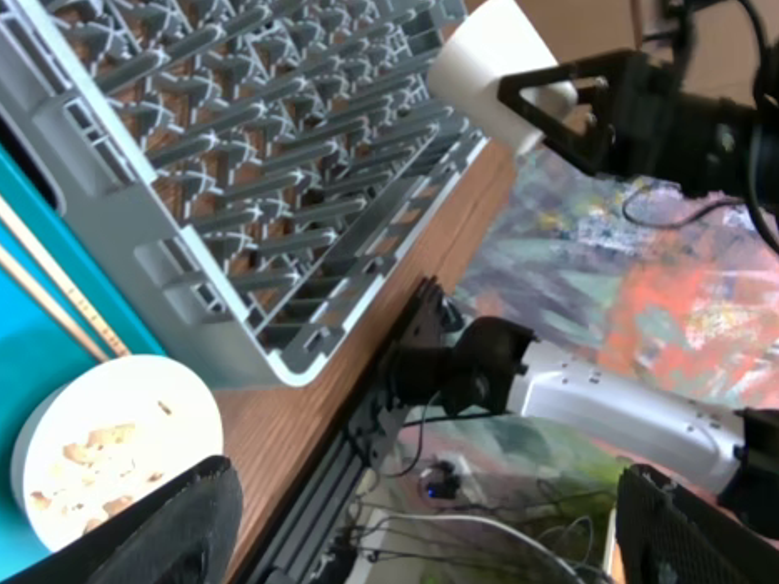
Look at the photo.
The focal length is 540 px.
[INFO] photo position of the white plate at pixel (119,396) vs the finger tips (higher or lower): higher
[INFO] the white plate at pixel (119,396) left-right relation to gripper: left
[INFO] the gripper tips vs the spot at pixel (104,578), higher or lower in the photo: higher
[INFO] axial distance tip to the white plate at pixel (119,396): 0.200 m
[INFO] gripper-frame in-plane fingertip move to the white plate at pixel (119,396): left by 0.192 m, down by 0.133 m
